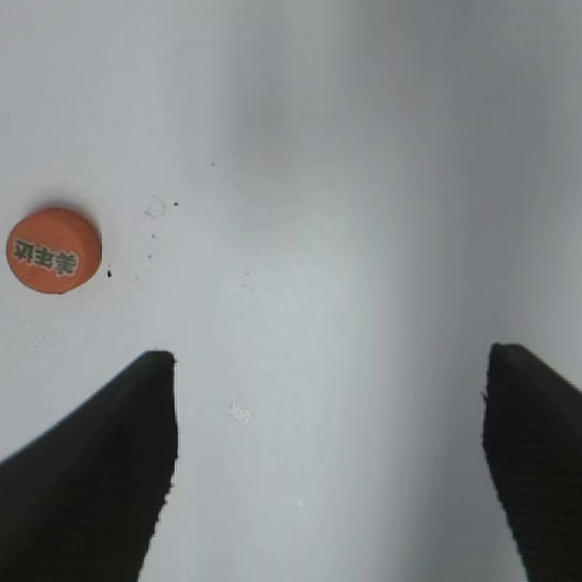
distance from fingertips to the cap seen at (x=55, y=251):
0.122 m
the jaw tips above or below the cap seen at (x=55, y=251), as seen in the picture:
below
